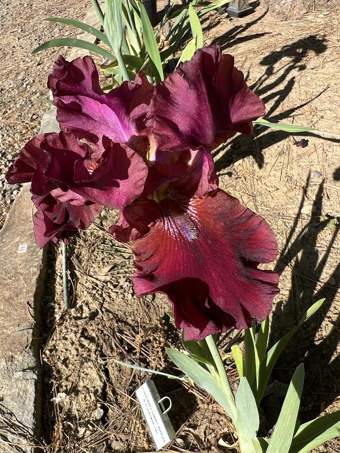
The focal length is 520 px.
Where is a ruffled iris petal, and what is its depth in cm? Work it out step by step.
Location: (209, 263)
Edge pixels: (160, 218), (267, 315)
Span in the image = √((267 − 160)² + (315 − 218)²) = 144 px
True span ≈ 9.0 cm
Distance = focal length × true span ÷ span in the image = 520 × 9.0 ÷ 144 = 32.5 cm
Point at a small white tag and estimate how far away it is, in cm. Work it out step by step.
Location: (155, 414)
Edge pixels: (144, 383), (165, 444)
Span in the image = √((165 − 144)² + (444 − 383)²) = 65 px
True span ≈ 5.5 cm
Distance = focal length × true span ÷ span in the image = 520 × 5.5 ÷ 65 = 44.0 cm
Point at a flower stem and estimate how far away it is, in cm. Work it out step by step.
Location: (65, 276)
Edge pixels: (64, 242), (66, 308)
Span in the image = √((66 − 64)² + (308 − 242)²) = 66 px
True span ≈ 6.9 cm
Distance = focal length × true span ÷ span in the image = 520 × 6.9 ÷ 66 = 54.4 cm
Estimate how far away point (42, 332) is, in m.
0.52
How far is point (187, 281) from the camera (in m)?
0.31
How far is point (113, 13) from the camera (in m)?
0.47
